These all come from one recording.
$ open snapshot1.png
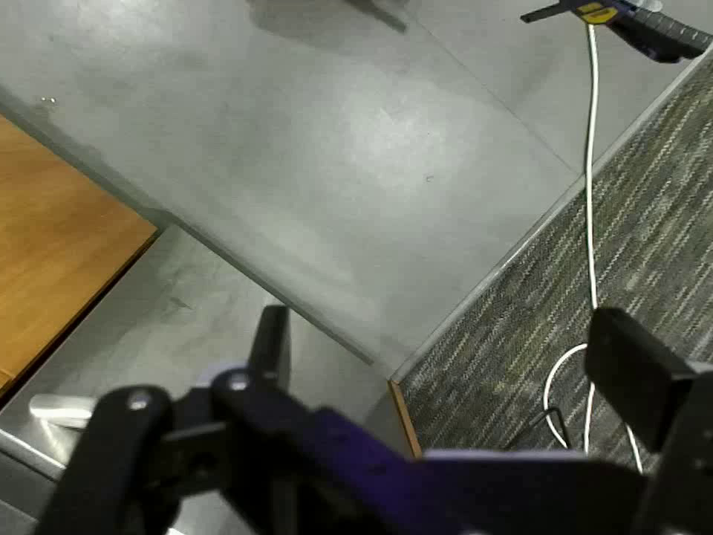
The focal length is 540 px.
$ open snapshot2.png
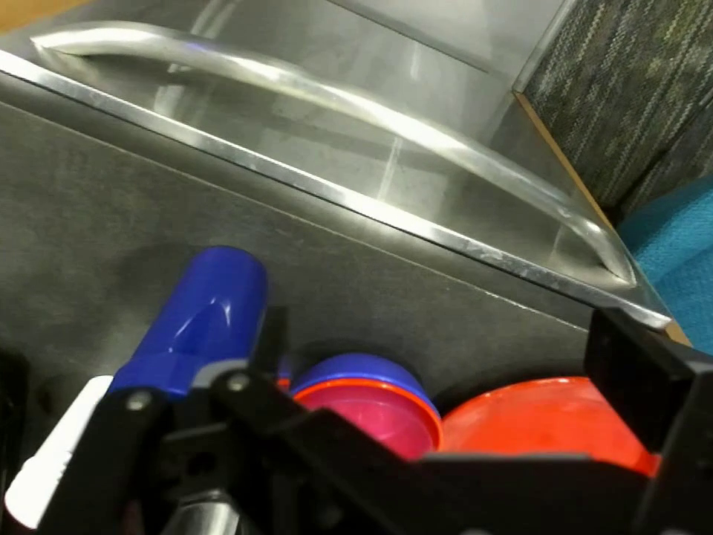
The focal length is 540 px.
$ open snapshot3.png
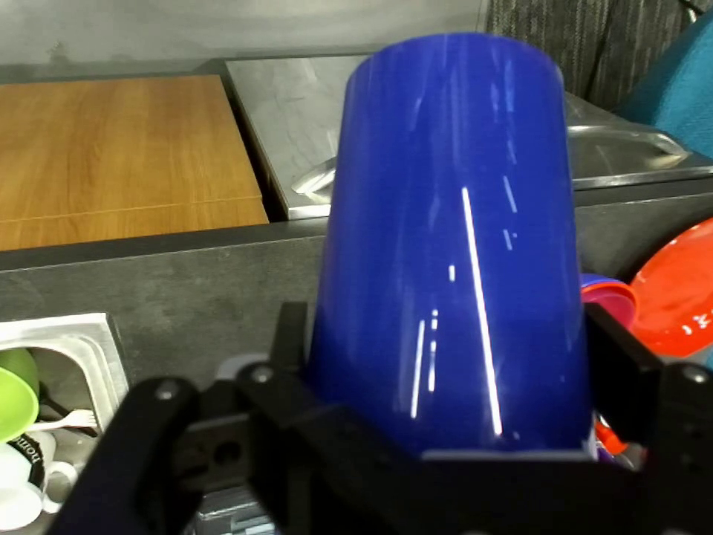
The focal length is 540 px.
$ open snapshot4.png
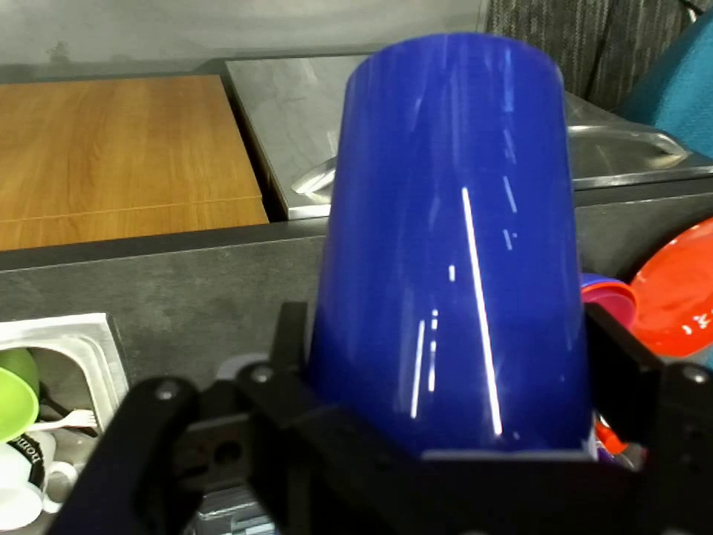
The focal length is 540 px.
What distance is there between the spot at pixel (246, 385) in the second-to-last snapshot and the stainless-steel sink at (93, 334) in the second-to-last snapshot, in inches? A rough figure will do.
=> Around 19 in.
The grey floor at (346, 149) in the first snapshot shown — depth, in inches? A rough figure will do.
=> Around 45 in.
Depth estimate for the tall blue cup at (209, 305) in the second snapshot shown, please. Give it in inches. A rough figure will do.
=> Around 14 in.
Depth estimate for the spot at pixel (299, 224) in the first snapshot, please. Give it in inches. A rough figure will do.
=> Around 47 in.
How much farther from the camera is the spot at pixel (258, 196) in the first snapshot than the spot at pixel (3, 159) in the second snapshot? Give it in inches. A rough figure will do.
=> 31 in.
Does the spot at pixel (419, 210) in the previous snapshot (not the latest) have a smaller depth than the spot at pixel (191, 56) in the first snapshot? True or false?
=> True.
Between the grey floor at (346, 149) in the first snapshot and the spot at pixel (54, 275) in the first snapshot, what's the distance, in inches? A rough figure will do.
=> Around 25 in.
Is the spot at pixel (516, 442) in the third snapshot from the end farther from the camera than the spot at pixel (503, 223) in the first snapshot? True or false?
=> False.
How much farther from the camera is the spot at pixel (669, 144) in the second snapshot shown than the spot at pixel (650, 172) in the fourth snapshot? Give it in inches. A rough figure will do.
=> 23 in.
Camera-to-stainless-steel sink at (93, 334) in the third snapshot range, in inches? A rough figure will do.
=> Around 21 in.
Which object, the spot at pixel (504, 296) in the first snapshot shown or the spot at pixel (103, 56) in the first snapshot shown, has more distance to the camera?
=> The spot at pixel (504, 296) in the first snapshot shown.
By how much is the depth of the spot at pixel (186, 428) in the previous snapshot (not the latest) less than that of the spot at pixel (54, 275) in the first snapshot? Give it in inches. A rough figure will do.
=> 23 in.
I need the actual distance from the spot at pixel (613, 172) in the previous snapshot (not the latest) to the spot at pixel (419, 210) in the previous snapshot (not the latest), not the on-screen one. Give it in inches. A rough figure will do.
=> Around 24 in.
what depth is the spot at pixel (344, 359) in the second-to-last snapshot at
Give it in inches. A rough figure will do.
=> Around 5 in.
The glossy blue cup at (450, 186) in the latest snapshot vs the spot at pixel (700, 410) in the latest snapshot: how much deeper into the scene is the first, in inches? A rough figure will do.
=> Around 1 in.
